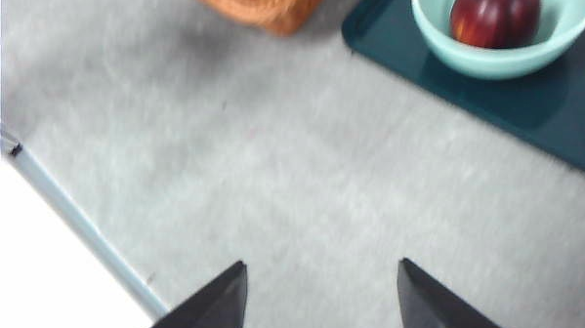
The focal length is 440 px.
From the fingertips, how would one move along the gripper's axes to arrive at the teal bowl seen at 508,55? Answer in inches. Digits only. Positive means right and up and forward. (+4.8, +1.5, +7.5)
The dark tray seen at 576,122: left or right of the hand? right
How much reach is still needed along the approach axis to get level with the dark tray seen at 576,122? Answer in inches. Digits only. 7.5
